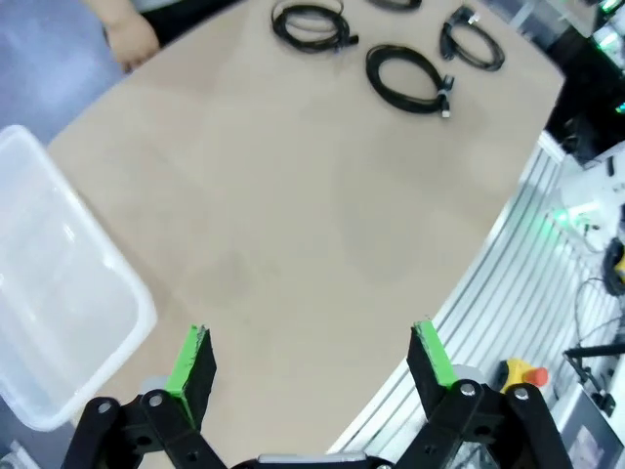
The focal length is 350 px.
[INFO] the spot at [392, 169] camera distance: 50.4 centimeters
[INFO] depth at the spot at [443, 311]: 61.8 centimeters
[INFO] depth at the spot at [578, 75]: 131.6 centimeters
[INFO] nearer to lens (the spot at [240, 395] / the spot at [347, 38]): the spot at [240, 395]
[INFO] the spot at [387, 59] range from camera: 56.3 centimeters
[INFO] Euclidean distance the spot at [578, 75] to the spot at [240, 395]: 202.9 centimeters
